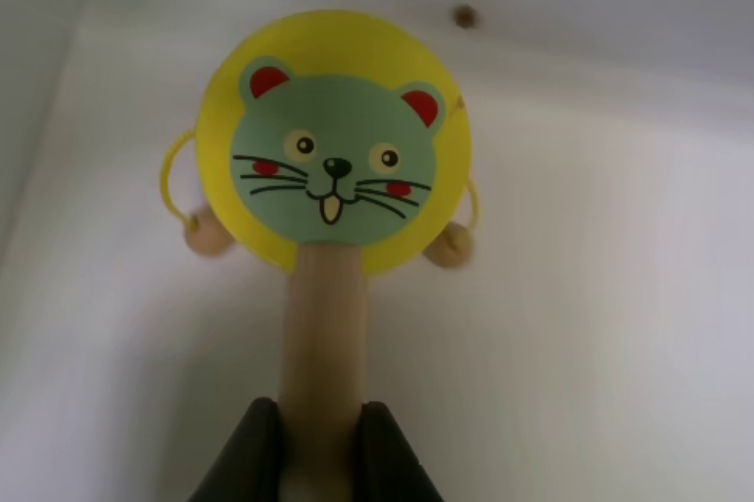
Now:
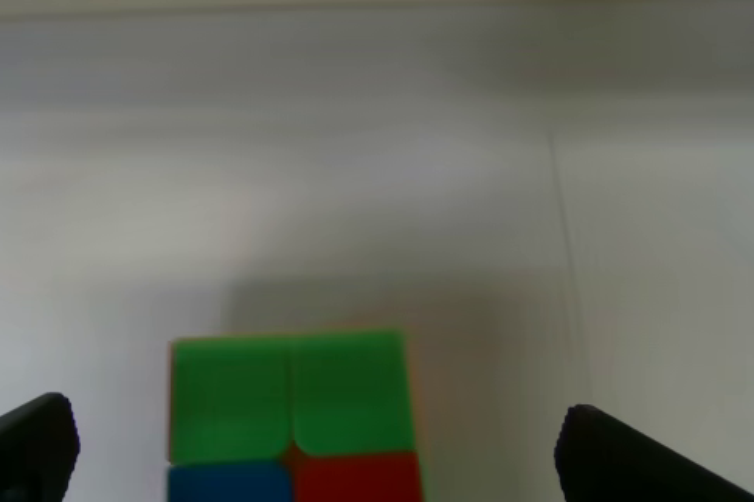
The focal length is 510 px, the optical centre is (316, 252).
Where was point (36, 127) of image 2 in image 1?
[635, 76]
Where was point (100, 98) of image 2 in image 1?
[696, 57]
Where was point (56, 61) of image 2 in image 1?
[643, 3]
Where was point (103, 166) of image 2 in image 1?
[713, 136]
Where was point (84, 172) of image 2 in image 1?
[695, 139]
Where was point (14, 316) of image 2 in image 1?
[656, 292]
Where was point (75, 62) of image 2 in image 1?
[662, 9]
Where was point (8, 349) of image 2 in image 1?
[656, 329]
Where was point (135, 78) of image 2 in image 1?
[729, 42]
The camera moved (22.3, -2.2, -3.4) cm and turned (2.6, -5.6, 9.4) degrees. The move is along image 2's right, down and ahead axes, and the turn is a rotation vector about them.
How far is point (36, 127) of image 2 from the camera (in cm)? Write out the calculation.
Match in image 1: (635, 76)
Lens distortion: small
Without the rotation = (635, 76) rotated by (-2.6, 5.6, -9.4) degrees = (668, 35)
Disparity in x = 668 - 36 = 632 px
Pixels from centre = 668 - 316 = 352 px
Depth = (focal length · move right - pixels from centre · move ahead) / disparity = (510 · 22.3 - 352 · (-3.4)) / 632 = (11373 - (-1196.8)) / 632 = 12569.8 / 632 = 19.9 cm
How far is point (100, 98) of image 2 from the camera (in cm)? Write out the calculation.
Match in image 1: (696, 57)
Lens distortion: small
Without the rotation = (696, 57) rotated by (-2.6, 5.6, -9.4) degrees = (732, 2)
Disparity in x = 732 - 100 = 632 px
Pixels from centre = 732 - 316 = 416 px
Depth = (focal length · move right - pixels from centre · move ahead) / disparity = (510 · 22.3 - 416 · (-3.4)) / 632 = (11373 - (-1414.4)) / 632 = 12787.4 / 632 = 20.2 cm
